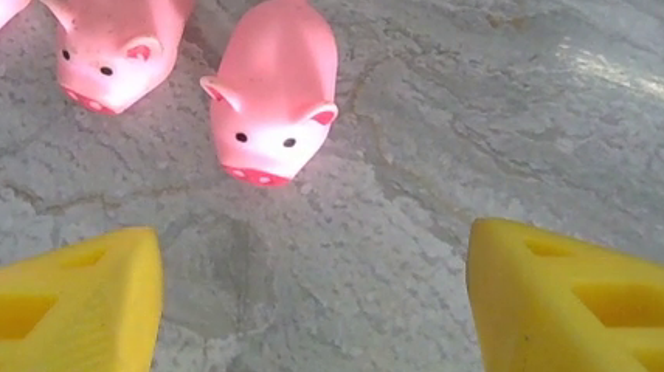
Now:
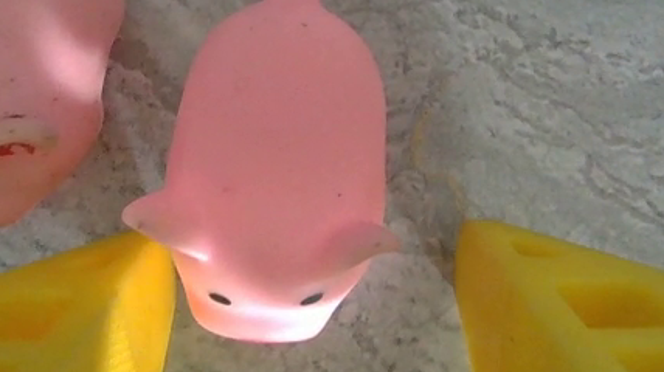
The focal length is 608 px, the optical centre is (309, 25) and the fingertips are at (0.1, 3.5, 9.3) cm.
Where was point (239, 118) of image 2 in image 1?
[261, 47]
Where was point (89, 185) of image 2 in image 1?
[159, 104]
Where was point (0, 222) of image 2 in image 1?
[114, 107]
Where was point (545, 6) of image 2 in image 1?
[435, 31]
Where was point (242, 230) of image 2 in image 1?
[258, 98]
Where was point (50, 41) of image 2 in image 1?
[163, 5]
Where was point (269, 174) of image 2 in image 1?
[274, 73]
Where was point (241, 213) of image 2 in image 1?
[258, 90]
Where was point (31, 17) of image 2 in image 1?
out of view
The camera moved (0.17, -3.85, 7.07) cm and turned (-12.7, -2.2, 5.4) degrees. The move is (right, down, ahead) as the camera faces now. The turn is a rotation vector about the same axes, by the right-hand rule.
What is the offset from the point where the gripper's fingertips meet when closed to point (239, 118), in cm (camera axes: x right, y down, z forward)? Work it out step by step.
Same point in image 1: (261, 47)
Lens distortion: small
Without the rotation = (261, 47) rotated by (12.7, 2.2, -5.4) degrees = (280, -85)
Parallax in y = -85 - 118 = -203 px
Pixels from centre = -85 - 25 = -110 px
Depth = (focal length * move down - pixels from centre * move ahead) / parallax = (608 * (-3.85) - (-110) * 7.07) / (-203) = (-2340.8 - (-777.7)) / (-203) = -1563.1 / (-203) = 7.7 cm
Right of the camera = (x - centre x) * depth / focal length = (239 - 309) * 7.7 / 608 = -0.9 cm
Down from the camera = (y - centre y) * depth / focal length = (118 - 25) * 7.7 / 608 = 1.2 cm
Offset = (right, down, depth) - fingertips = (-0.9, 1.2, 7.7) - (0.1, 3.5, 9.3) = (-1.0, -2.3, -1.6) cm
Between the fingers? no
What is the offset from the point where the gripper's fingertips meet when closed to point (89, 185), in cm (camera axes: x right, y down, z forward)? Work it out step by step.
Same point in image 1: (159, 104)
Lens distortion: small
Without the rotation = (159, 104) rotated by (12.7, 2.2, -5.4) degrees = (186, -19)
Parallax in y = -19 - 185 = -204 px
Pixels from centre = -19 - 25 = -44 px
Depth = (focal length * move down - pixels from centre * move ahead) / parallax = (608 * (-3.85) - (-44) * 7.07) / (-204) = (-2340.8 - (-311.08)) / (-204) = -2029.72 / (-204) = 9.9 cm
Right of the camera = (x - centre x) * depth / focal length = (89 - 309) * 9.9 / 608 = -3.6 cm
Down from the camera = (y - centre y) * depth / focal length = (185 - 25) * 9.9 / 608 = 2.6 cm
Offset = (right, down, depth) - fingertips = (-3.6, 2.6, 9.9) - (0.1, 3.5, 9.3) = (-3.7, -0.9, 0.6) cm
Between the fingers? maybe
